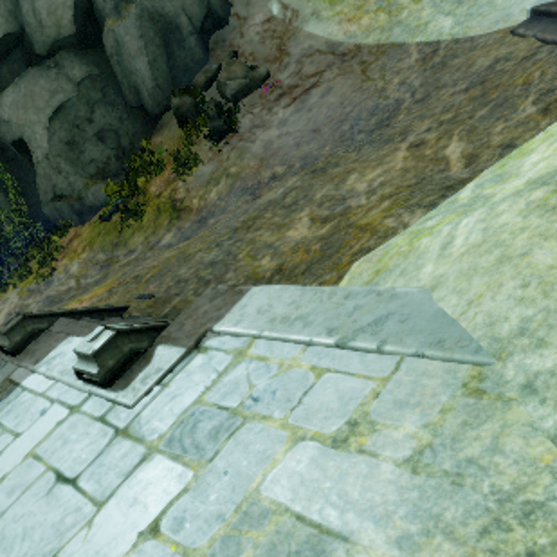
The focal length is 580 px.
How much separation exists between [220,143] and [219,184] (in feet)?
5.17

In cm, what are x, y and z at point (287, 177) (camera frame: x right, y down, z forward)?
(10, -212, 1320)

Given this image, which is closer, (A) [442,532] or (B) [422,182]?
(A) [442,532]

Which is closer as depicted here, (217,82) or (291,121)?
(291,121)

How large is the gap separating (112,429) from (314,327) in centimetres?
201

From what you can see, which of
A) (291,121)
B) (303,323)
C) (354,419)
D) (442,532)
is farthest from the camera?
(291,121)

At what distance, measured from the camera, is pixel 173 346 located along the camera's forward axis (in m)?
5.66

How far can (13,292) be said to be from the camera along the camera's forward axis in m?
16.6

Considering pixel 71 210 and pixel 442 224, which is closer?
pixel 442 224

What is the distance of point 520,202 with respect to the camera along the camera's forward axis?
4.59 meters

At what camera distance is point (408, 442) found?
3.34 metres

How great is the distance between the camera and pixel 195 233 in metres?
14.1

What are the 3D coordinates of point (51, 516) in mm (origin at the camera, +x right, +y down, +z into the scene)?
(-1822, 1908, 4215)

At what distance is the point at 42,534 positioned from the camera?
4.06 m

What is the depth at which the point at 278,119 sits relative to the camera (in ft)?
50.3

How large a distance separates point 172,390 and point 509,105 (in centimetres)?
697

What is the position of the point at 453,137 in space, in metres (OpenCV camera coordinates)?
(2.52, -2.01, 9.49)

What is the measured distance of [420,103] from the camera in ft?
41.0

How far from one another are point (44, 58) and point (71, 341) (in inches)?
552

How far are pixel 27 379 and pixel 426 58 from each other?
11.1 meters

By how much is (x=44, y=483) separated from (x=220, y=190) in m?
10.8

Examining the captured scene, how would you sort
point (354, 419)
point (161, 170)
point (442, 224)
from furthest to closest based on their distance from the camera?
point (161, 170) → point (442, 224) → point (354, 419)

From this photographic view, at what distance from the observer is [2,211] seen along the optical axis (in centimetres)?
2047
